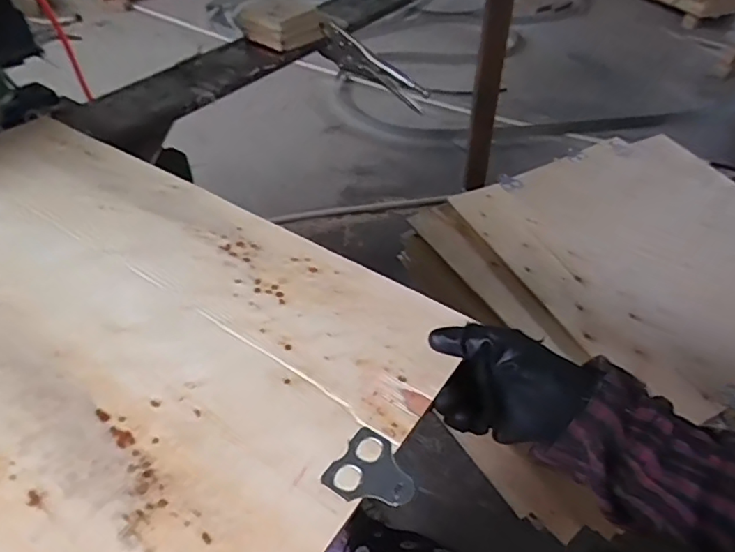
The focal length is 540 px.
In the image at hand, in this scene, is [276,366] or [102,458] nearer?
[102,458]

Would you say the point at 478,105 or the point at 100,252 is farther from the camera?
the point at 478,105

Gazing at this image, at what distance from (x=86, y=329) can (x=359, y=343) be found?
0.21 m

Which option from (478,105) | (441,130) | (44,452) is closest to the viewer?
(44,452)

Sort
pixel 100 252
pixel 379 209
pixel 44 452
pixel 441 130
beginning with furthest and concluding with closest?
pixel 441 130 → pixel 379 209 → pixel 100 252 → pixel 44 452

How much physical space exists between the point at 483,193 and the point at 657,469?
2.827 feet

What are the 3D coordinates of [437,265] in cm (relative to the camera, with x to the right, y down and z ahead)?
(13.7, -2.0, 104.4)

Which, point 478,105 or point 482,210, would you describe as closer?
point 482,210

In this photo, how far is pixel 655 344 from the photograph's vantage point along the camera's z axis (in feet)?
2.82

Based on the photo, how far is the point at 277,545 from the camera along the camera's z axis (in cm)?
31.7

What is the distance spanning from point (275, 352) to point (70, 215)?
0.28m

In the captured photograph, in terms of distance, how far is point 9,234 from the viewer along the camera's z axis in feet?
1.73

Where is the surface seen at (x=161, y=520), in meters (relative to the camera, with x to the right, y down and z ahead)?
(-0.124, 0.147, 0.329)

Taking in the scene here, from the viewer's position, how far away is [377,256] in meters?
2.01

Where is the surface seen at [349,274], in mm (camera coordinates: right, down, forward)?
(-15, -1, 480)

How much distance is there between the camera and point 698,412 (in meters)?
0.81

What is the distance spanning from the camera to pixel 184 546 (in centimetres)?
31.7

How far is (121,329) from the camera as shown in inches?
17.15

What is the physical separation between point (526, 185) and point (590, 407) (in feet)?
2.88

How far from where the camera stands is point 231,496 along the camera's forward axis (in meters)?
0.34

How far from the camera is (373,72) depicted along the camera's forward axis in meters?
0.89

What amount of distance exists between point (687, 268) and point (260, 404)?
0.94 metres

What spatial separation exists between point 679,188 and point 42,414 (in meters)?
1.27
